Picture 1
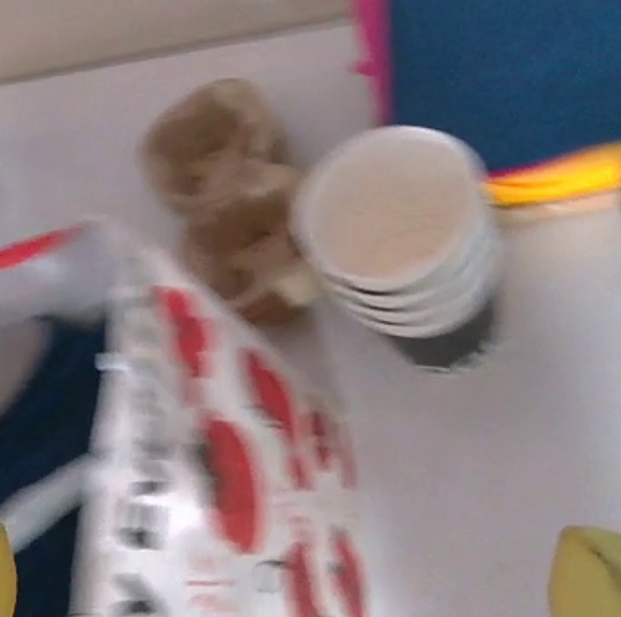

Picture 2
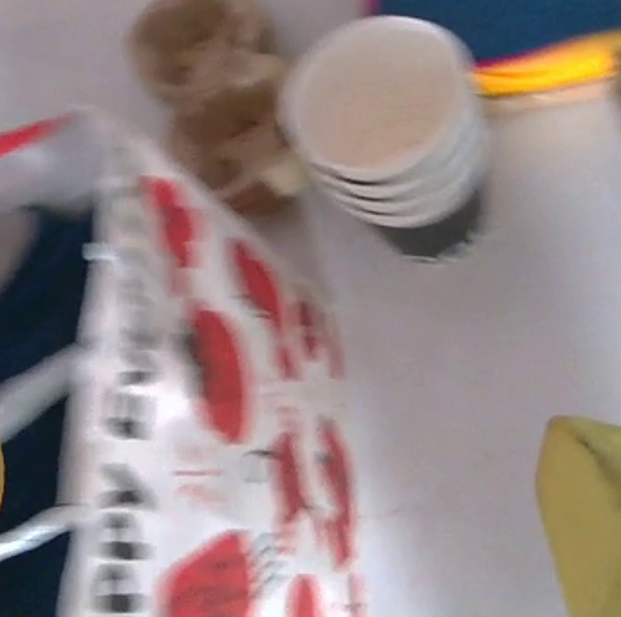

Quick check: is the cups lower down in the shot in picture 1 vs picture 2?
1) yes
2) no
1

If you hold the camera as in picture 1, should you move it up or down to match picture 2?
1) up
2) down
2

